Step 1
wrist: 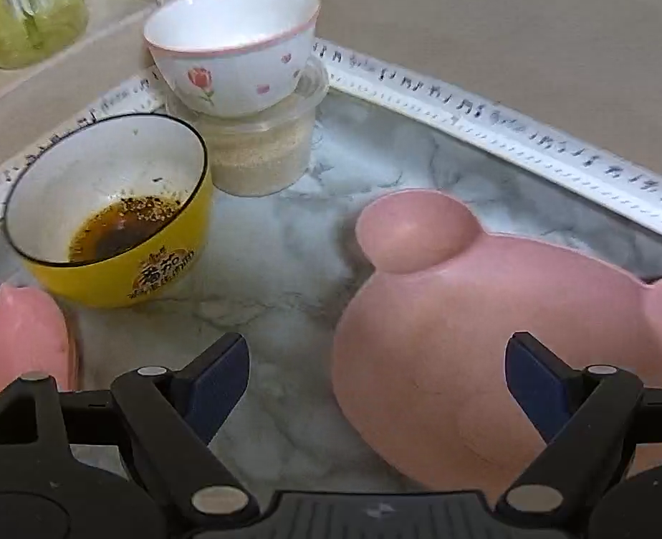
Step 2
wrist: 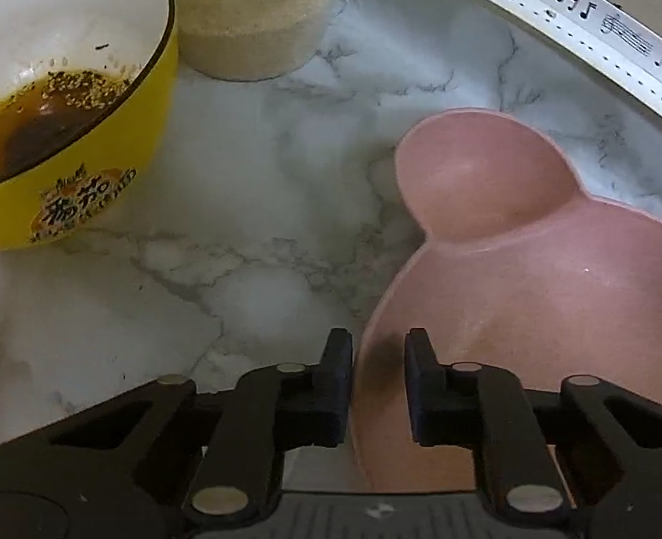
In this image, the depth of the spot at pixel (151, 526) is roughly 2.3 inches.
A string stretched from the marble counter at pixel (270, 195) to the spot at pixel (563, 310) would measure 5.0 inches.
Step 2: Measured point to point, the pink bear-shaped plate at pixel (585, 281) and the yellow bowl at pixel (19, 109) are 10.2 inches apart.
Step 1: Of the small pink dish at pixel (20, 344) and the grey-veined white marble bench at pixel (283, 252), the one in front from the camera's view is the small pink dish.
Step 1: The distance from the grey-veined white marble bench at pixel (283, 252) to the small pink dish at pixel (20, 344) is 7.0 inches.
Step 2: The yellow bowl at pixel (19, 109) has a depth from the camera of 8.4 inches.
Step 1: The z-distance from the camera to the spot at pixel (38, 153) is 12.8 inches.
